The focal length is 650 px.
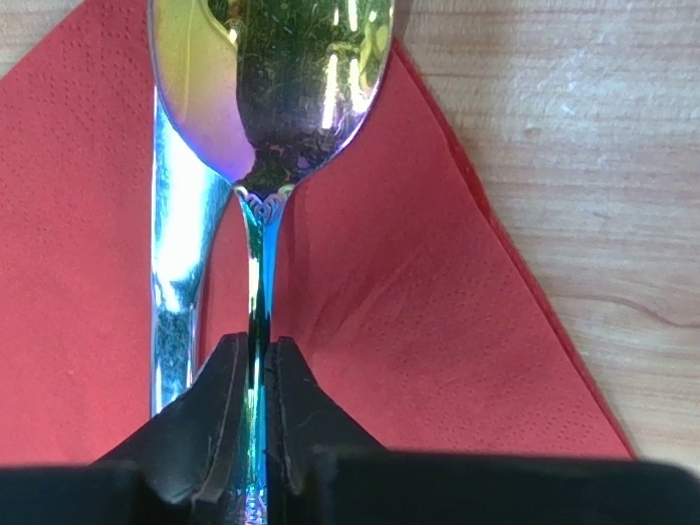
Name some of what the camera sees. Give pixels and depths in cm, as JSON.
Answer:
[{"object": "shiny spoon", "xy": [272, 42], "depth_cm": 10.8}, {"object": "silver knife", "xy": [181, 223], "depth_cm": 14.3}]

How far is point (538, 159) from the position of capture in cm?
13.1

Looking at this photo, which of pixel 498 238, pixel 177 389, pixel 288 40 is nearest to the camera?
pixel 288 40

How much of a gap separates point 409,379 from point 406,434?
17mm

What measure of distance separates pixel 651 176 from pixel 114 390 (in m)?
0.139

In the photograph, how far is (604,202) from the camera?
134 millimetres

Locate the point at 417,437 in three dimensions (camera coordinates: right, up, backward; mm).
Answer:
(16, -44, -166)

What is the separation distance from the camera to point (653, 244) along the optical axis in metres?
0.136

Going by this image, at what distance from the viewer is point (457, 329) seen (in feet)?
0.492

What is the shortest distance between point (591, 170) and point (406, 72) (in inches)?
1.57

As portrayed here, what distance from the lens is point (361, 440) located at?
8.9 centimetres

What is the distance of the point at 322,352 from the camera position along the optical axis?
0.516ft

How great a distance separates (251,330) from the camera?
14.2cm

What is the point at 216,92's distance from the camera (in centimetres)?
11.2

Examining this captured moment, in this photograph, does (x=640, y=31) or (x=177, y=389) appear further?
(x=177, y=389)

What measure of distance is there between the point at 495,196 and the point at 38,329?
0.122 m

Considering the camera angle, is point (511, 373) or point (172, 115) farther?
point (511, 373)

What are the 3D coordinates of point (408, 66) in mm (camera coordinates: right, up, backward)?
(10, 37, -126)
